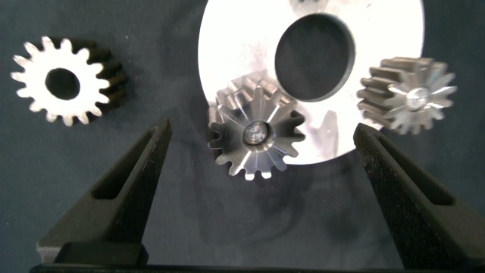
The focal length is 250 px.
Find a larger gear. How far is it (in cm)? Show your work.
Location: (256, 133)
Edges: (232, 174), (276, 86)
Apparent span = sqrt((276 - 232)**2 + (174 - 86)**2) = 98 px
Actual span ~ 5.0 cm
Depth = focal length * actual span / apparent span = 250 * 5.0 / 98 = 12.8 cm
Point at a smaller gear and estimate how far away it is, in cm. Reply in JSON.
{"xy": [65, 80], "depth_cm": 12.2}
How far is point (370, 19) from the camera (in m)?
0.146
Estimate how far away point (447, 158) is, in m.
0.198
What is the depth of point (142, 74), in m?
0.142
